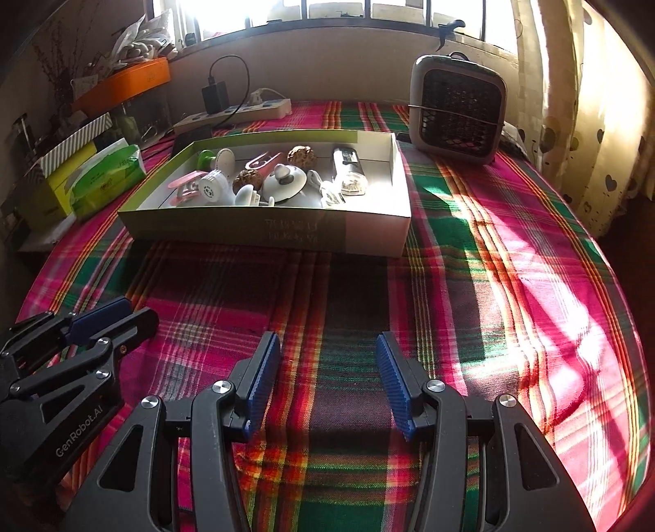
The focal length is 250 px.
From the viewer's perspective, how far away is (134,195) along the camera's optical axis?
0.181 meters

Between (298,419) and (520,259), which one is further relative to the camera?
(520,259)

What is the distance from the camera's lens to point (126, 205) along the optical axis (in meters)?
0.173

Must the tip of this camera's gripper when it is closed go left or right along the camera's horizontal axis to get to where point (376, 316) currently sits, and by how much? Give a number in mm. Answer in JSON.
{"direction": "right", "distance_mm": 27}

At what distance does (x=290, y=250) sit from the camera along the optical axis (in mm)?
173

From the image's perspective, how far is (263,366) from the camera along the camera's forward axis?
0.297 ft

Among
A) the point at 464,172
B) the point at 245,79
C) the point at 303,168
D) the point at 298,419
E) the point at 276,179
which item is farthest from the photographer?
the point at 245,79

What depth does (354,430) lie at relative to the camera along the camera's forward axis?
9.9cm

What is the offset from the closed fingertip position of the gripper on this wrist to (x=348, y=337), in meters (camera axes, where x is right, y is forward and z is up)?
(0.011, 0.003, 0.003)

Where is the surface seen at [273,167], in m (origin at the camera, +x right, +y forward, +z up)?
(-0.053, 0.232, 0.108)

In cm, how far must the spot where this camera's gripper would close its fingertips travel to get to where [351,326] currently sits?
1.7

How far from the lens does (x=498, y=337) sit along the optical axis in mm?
124

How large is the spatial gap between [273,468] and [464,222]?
0.217 m

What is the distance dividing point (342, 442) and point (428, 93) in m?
0.323

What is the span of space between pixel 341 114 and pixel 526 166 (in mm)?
343

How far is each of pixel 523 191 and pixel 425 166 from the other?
138 mm

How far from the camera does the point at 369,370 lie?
12.0cm

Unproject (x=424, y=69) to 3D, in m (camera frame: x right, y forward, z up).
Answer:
(0.109, 0.194, 0.228)

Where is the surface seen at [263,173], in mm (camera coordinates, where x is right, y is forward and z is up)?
(-61, 224, 98)

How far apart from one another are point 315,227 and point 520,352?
0.152 metres

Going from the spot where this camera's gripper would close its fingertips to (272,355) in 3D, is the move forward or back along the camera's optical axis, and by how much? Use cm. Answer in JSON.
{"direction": "back", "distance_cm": 2.7}

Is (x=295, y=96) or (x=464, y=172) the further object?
(x=295, y=96)

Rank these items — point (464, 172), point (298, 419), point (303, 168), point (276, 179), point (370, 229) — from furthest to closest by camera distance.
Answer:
point (464, 172), point (303, 168), point (276, 179), point (370, 229), point (298, 419)

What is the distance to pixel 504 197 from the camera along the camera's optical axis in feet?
0.719

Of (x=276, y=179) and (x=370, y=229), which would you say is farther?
(x=276, y=179)

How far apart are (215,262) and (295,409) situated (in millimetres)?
116

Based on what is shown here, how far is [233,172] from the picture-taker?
25.3cm
